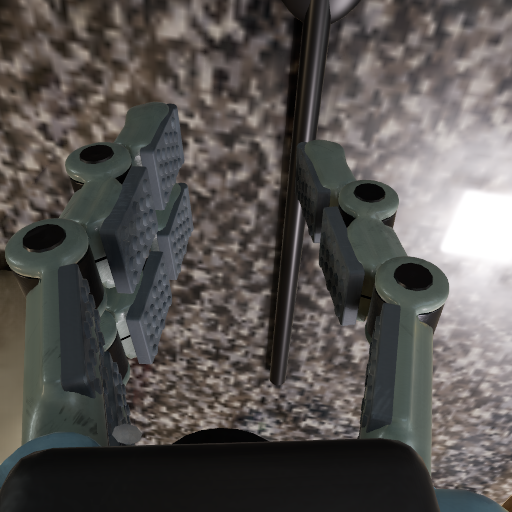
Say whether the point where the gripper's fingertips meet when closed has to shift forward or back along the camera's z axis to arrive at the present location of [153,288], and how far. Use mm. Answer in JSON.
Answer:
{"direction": "back", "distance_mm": 23}

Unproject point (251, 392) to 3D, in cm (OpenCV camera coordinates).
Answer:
(-0.3, 9.0, 32.5)

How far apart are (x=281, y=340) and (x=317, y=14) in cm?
16.9

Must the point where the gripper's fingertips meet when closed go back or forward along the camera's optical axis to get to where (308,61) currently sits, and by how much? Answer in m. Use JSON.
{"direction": "forward", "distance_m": 0.035}

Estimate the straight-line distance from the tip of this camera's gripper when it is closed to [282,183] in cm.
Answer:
8.1

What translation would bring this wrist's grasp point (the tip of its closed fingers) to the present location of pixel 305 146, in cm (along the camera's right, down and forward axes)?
(1.9, -1.0, -0.3)

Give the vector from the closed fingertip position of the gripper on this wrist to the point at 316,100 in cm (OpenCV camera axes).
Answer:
(2.8, -3.9, 4.4)

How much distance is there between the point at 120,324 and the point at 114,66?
4.87 inches

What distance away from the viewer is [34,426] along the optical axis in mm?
69

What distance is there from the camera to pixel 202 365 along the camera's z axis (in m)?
0.311

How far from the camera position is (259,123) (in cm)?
20.6

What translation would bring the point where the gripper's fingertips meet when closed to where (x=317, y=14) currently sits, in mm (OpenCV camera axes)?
(26, -62, 24)

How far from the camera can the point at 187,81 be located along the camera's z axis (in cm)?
19.7

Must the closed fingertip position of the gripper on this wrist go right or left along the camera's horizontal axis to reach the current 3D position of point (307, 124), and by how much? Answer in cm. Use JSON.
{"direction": "right", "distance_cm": 2.5}

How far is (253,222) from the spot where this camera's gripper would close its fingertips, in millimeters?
94

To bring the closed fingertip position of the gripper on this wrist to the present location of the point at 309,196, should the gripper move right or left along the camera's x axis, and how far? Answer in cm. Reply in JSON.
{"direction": "right", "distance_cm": 1.9}

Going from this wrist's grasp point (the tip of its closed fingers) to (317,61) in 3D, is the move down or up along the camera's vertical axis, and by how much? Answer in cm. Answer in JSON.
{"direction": "up", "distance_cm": 5.0}

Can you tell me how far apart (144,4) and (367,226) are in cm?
12.6

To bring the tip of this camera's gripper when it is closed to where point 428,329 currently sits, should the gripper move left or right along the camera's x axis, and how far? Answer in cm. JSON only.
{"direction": "right", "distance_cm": 3.9}

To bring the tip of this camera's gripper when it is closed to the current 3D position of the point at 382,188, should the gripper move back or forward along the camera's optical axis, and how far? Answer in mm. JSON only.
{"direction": "back", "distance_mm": 21}
